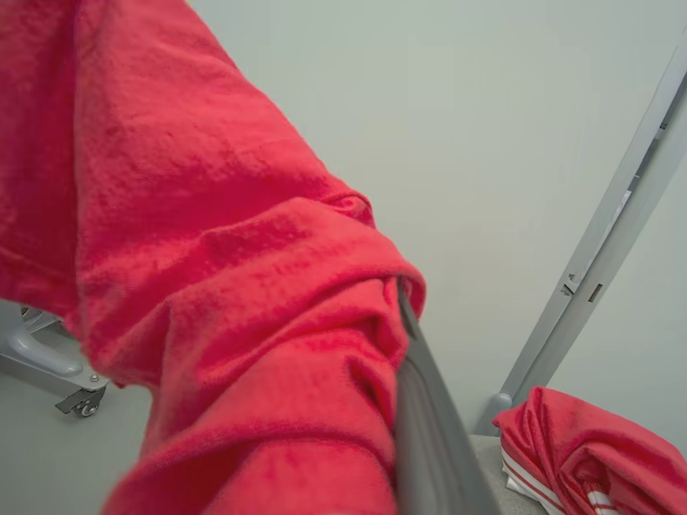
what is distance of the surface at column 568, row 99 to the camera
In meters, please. 0.501 m
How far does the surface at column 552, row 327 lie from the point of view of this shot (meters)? 0.616 m
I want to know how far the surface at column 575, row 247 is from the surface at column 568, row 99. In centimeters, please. 23.6 cm
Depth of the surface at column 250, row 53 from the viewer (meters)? 0.556 m
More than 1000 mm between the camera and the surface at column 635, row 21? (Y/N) N
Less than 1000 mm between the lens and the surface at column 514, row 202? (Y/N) Y
